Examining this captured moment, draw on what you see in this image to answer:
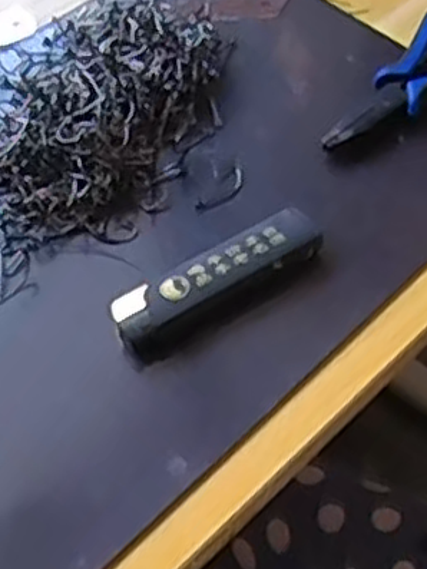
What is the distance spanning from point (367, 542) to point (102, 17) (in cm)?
35.6

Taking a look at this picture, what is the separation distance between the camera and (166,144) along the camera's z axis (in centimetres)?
34.3

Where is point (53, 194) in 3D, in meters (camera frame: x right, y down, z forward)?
(-0.058, -0.033, 0.325)

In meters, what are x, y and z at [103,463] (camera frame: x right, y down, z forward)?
(-0.033, 0.055, 0.274)

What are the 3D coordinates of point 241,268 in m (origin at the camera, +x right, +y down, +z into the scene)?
(0.010, -0.006, 0.302)

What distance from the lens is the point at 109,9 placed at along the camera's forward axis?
37.3cm

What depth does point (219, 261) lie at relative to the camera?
0.305m

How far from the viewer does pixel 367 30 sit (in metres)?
0.391

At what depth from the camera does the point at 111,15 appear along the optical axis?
1.209 feet

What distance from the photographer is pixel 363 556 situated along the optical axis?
0.545 metres

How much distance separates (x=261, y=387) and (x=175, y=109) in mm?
125

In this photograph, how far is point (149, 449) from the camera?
277 mm

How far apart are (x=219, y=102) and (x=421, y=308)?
121mm

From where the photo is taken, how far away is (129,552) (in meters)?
0.261

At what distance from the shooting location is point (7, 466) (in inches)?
10.81
